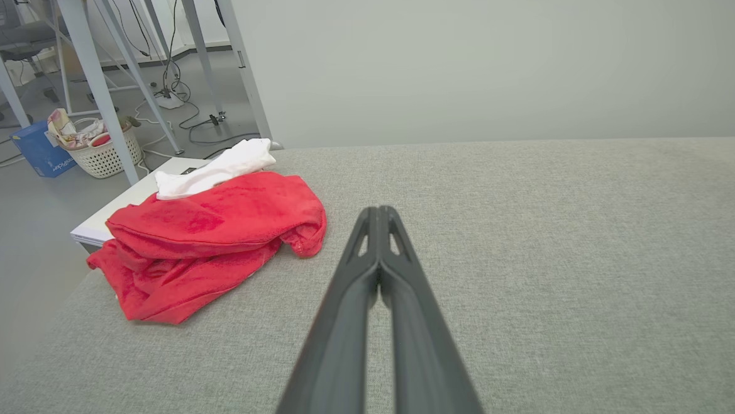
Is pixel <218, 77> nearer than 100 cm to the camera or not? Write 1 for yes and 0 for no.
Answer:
0
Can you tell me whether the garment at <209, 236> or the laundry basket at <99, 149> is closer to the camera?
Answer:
The garment.
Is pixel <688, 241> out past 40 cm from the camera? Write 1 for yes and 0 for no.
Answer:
0
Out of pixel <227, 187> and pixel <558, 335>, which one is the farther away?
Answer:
Pixel <227, 187>.
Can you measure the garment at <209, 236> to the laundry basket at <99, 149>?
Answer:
126.5 cm.
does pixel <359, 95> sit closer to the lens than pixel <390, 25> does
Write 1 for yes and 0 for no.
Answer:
0
